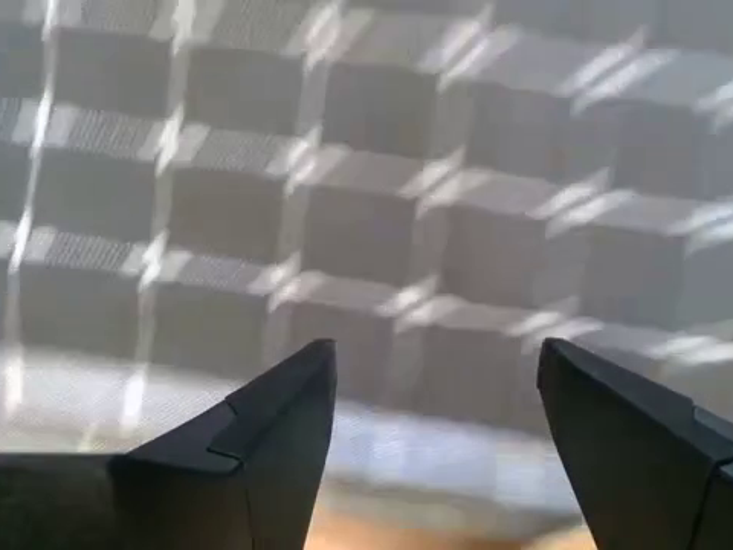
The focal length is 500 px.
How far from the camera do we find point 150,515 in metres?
0.041

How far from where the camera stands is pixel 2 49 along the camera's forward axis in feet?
0.416

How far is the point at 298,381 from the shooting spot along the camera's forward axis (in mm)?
83

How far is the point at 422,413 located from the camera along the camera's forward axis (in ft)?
0.424

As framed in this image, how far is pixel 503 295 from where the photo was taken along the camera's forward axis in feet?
0.403

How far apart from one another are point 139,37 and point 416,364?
0.107m

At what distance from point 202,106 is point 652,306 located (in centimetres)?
12.2

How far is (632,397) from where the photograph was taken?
7.4 centimetres

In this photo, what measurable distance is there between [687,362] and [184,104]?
141mm

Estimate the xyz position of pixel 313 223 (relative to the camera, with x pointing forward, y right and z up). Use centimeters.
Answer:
(12.5, -1.3, 1.3)

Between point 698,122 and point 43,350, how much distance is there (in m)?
0.178

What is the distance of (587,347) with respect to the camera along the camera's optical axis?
0.123 meters

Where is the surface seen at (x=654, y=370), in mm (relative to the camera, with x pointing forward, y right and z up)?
(122, 72, -24)

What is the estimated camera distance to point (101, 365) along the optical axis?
137 millimetres

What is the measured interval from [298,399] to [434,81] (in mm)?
81

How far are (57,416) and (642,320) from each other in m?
0.160

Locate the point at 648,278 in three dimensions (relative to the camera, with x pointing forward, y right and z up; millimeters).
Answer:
(119, 69, -1)

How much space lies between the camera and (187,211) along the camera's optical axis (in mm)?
128
